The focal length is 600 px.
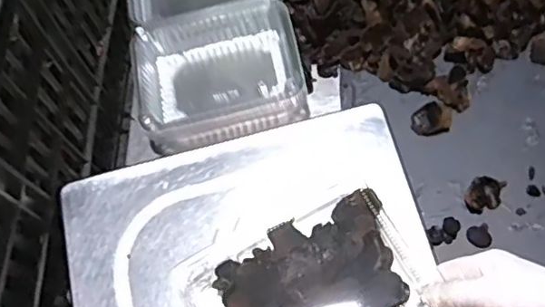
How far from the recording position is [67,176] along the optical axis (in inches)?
23.28

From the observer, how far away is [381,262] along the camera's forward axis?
0.46 m

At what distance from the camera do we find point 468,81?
0.66 metres

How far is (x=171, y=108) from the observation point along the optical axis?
0.67 meters

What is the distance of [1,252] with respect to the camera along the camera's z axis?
0.47m

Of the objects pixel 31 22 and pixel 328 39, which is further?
pixel 328 39

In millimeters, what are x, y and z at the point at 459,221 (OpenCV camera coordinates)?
(193, 70, 593)

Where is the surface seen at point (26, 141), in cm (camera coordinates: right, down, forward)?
(-19.8, -0.8, 52.2)

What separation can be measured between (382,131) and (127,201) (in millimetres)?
231

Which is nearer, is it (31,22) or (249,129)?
(31,22)

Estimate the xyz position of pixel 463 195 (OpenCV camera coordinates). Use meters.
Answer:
(0.202, 0.044, 0.606)

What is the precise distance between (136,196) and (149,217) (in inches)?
0.89

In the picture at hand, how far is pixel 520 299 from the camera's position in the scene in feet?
1.25

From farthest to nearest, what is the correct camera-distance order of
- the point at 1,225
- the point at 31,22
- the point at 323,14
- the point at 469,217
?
the point at 323,14
the point at 469,217
the point at 31,22
the point at 1,225

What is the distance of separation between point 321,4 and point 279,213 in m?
0.26

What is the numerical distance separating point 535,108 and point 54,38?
0.49 metres

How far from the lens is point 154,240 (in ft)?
1.71

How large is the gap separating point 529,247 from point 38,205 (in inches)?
18.05

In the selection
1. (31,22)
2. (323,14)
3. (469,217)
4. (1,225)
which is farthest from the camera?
(323,14)

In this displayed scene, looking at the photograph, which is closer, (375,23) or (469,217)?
(469,217)

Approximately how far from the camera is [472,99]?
0.65 m

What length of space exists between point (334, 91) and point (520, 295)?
35.2cm

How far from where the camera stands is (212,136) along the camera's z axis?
2.210ft
